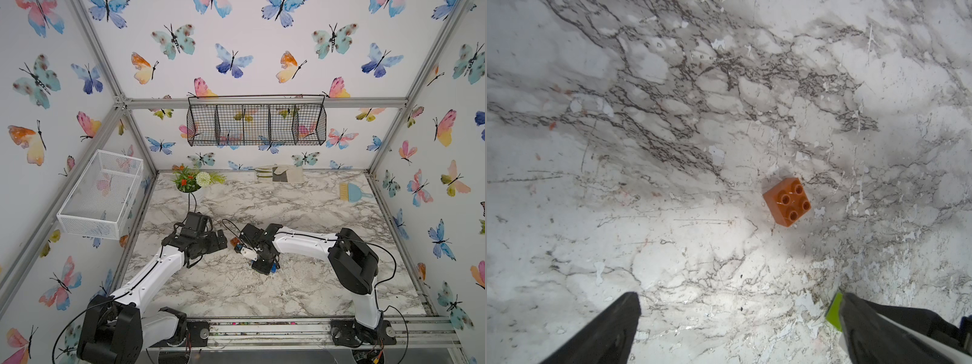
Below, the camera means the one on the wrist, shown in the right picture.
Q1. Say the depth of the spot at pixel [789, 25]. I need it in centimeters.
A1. 20.0 cm.

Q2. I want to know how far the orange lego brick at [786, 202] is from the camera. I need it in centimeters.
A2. 17.8 cm.

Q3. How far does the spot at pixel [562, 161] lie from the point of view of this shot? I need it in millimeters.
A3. 145 mm.

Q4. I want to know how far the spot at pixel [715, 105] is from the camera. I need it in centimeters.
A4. 17.8 cm.

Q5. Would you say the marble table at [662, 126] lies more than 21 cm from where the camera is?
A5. No.

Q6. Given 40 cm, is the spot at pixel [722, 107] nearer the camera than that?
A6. Yes.

